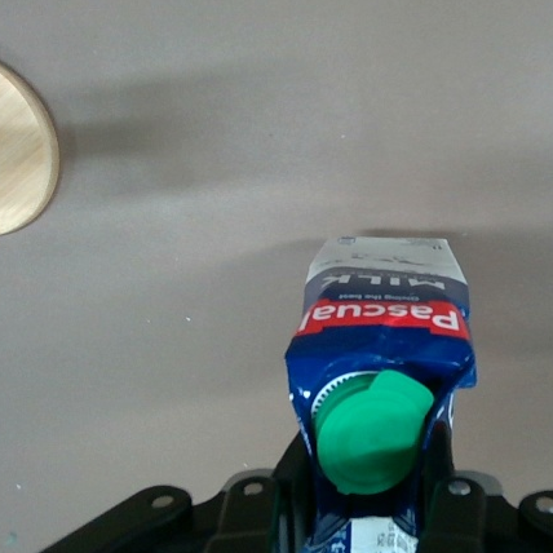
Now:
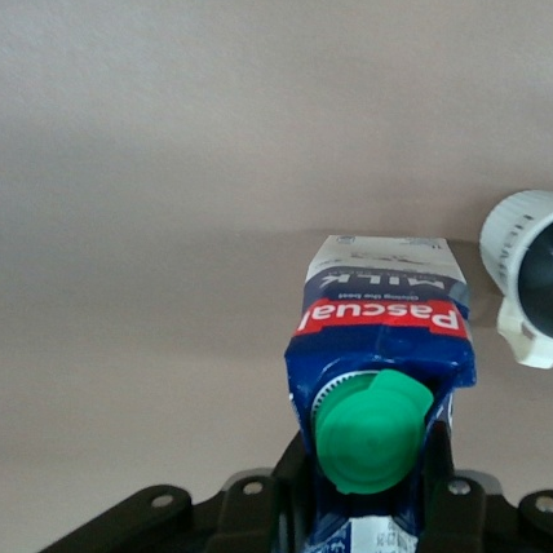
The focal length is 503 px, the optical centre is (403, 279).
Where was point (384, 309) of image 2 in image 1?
moved
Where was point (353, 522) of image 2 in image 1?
moved
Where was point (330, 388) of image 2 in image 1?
moved
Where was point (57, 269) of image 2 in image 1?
[529, 406]
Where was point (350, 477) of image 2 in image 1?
moved
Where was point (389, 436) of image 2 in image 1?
moved
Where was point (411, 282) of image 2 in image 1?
moved
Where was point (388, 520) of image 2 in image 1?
moved
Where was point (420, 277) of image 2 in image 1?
moved
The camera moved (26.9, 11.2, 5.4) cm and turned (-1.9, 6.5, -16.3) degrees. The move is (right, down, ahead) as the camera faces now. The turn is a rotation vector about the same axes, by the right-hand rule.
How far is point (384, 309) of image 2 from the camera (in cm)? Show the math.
In image 1: it moved, so can't triangulate
Depth by eye ≈ 16.7 cm
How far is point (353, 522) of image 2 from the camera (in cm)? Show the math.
In image 1: it moved, so can't triangulate
Depth by eye ≈ 14.5 cm
